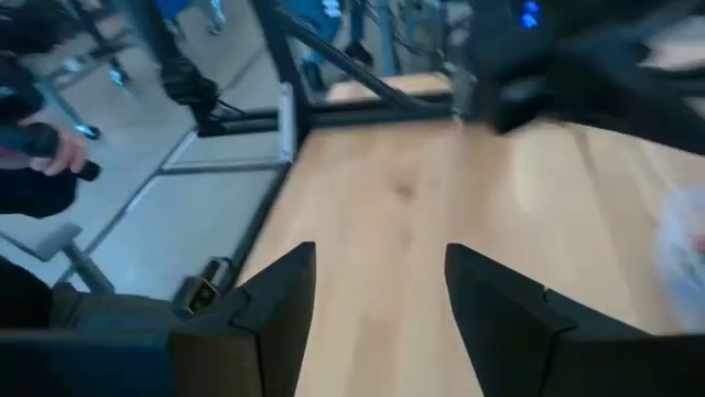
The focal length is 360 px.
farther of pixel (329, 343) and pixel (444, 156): pixel (444, 156)
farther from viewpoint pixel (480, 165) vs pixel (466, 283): pixel (480, 165)
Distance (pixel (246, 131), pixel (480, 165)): 51.9 cm
